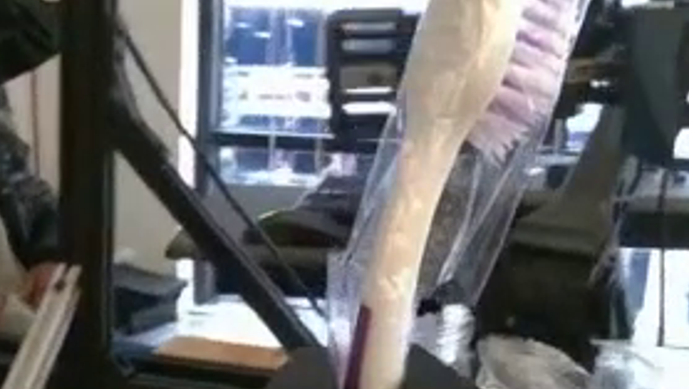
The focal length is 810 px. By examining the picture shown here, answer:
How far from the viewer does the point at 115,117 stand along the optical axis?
0.590 metres

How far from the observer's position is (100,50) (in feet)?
1.915

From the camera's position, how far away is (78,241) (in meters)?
0.605

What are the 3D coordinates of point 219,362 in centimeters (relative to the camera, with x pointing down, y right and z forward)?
(12.8, -9.5, 59.8)

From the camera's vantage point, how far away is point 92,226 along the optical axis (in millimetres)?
603

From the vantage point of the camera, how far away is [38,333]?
57.0 centimetres

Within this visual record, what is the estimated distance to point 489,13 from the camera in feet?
0.315

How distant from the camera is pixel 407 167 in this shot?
9.4cm

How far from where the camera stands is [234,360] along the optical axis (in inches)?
23.69

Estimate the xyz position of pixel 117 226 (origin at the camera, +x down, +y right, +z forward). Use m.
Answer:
(0.026, -0.182, 0.632)

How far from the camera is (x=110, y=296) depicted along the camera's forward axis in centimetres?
61.5
